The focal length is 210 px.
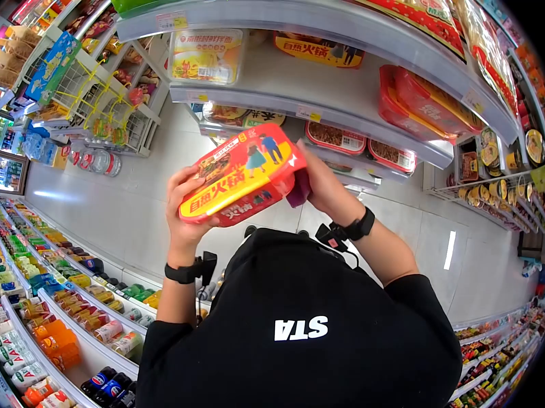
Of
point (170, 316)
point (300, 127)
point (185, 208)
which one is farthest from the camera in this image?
point (300, 127)

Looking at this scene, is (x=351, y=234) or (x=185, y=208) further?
(x=351, y=234)

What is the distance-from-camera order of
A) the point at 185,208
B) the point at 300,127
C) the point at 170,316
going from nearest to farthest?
1. the point at 185,208
2. the point at 170,316
3. the point at 300,127

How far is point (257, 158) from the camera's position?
28.9 centimetres

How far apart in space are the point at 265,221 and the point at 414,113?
121.0 cm

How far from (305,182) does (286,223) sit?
1078 millimetres

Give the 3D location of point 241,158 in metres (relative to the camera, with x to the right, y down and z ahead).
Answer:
(-0.044, -0.067, 0.301)

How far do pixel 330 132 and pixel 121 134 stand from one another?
1.194 m

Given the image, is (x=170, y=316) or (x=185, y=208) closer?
(x=185, y=208)

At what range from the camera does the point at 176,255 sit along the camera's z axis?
1.090 feet

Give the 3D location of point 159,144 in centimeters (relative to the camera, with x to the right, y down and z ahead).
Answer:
(-92.0, -49.6, 149.6)

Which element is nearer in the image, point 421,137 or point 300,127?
point 421,137

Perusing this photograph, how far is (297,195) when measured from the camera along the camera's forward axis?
36.3 cm

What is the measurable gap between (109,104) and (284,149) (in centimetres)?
126.2

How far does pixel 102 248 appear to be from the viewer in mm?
1309

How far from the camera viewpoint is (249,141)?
1.029 feet

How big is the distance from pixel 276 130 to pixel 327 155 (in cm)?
47.9

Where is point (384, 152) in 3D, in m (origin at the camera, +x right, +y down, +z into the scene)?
(0.309, -0.139, 0.500)

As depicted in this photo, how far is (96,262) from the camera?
116.4 cm

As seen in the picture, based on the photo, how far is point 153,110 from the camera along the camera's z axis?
1345mm

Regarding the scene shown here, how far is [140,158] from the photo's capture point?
1.433m

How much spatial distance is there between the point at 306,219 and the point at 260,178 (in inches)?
46.24

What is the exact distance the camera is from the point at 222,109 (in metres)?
0.511
